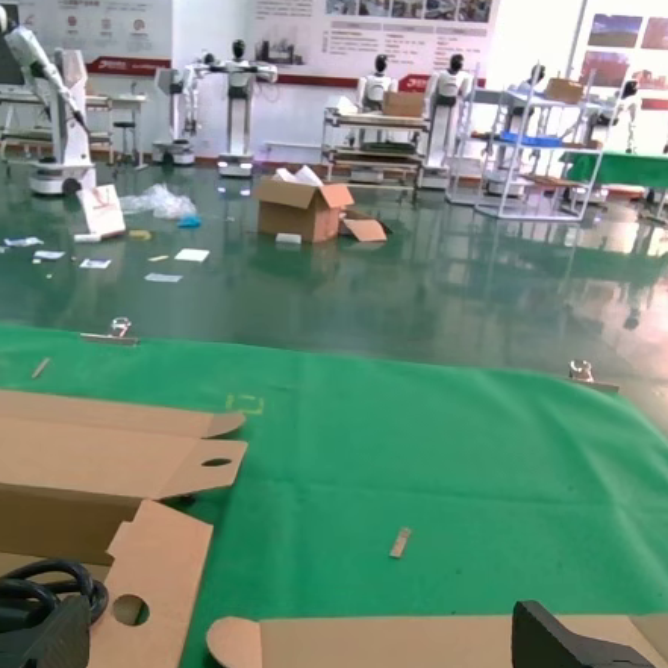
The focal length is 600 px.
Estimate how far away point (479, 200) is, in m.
5.21
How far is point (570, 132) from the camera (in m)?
4.92
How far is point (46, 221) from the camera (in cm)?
400.1
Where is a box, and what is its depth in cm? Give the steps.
Position in the image: (399, 105)
Edges: (383, 105), (423, 105)
Size in pixels = 423 - 383 = 40 px
True size ≈ 35.4 cm
Distance from the camera = focal length * true size / size in pixels = 600 * 35.4 / 40 = 531.0 cm
